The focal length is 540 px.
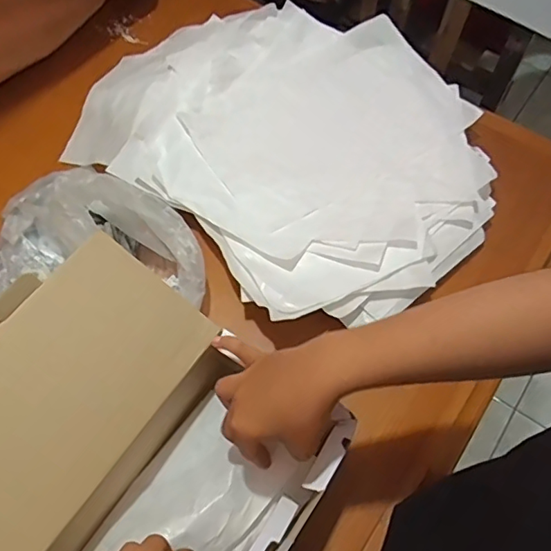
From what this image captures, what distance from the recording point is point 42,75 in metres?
0.798

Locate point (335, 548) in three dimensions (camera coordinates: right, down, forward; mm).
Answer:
(57, 260, 498)

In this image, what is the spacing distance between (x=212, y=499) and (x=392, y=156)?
468mm

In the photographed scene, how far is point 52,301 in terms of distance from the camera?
1.484 ft

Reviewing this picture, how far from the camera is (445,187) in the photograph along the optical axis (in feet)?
2.193

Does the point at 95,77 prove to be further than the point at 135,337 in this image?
Yes

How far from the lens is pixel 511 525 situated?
418mm

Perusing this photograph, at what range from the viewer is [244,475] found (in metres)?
0.477

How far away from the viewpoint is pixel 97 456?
448 mm

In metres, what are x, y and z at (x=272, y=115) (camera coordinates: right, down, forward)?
(-0.005, -0.209, 0.714)

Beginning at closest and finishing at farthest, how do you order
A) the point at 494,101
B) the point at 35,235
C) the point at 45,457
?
the point at 45,457 → the point at 35,235 → the point at 494,101

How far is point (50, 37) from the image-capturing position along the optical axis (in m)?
0.789

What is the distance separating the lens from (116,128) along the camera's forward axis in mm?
722

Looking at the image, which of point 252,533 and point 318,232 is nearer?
point 252,533

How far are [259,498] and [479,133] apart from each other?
541 millimetres

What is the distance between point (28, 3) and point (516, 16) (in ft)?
2.670

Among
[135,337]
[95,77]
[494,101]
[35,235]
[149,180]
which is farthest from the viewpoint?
[494,101]

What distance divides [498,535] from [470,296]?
0.202 meters

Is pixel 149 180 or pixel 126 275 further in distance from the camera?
pixel 149 180

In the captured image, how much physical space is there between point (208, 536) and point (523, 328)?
307 millimetres

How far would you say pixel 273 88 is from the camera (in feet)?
2.382

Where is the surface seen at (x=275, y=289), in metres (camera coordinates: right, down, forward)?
(-0.001, 0.016, 0.574)

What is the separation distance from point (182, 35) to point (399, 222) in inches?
17.42
